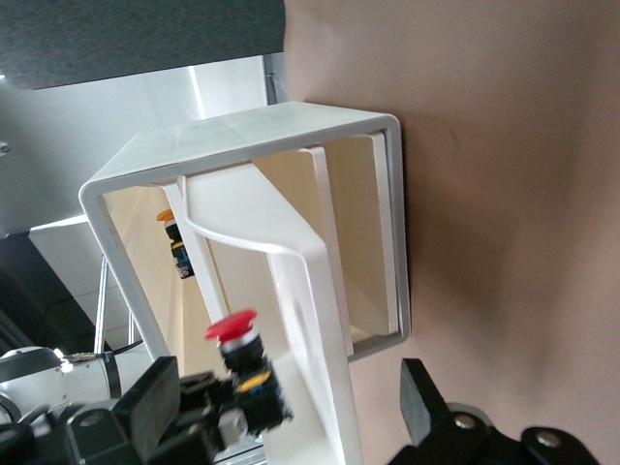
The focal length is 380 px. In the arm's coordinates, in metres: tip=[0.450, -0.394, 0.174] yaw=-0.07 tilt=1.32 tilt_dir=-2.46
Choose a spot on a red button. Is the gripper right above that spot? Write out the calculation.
Red button: at (233, 328)
Where the gripper would land: (599, 266)
Error right in the picture ≈ -0.111 m
Error up in the picture ≈ -0.124 m
Picture right, in the arm's axes = (cos(yaw), sin(yaw)) = (cos(-0.07), sin(-0.07)) = (0.998, -0.070)
Picture up, in the arm's axes = (-sin(yaw), cos(yaw)) = (0.070, 0.998)
Move = error right × picture right + error up × picture up = -0.111 × (0.998, -0.070) + (-0.124) × (0.070, 0.998) = (-0.119, -0.116) m
Target = tip + move = (0.450, -0.394) + (-0.119, -0.116) = (0.331, -0.510) m
Distance to move = √((-0.119)² + (-0.116)²) = 0.166 m
Lined up (within 0.02 m)? 0.166 ≥ 0.02, so no
